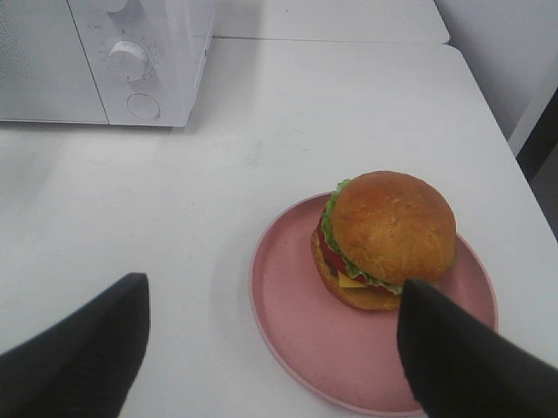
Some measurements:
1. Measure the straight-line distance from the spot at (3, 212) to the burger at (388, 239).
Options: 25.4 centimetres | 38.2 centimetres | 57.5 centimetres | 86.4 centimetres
38.2 centimetres
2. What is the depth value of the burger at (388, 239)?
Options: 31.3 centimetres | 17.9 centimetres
31.3 centimetres
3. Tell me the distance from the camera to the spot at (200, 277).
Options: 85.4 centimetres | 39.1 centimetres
39.1 centimetres
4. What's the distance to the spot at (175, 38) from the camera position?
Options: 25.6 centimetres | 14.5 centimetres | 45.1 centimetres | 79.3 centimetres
45.1 centimetres
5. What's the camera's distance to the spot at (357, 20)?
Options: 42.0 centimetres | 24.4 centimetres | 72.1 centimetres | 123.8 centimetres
72.1 centimetres
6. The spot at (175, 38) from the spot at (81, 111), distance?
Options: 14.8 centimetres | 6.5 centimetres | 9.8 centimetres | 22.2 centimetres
14.8 centimetres
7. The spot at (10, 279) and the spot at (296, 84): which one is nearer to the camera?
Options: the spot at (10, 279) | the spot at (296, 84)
the spot at (10, 279)
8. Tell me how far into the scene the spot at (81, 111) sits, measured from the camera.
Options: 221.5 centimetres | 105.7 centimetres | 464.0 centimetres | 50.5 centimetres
50.5 centimetres
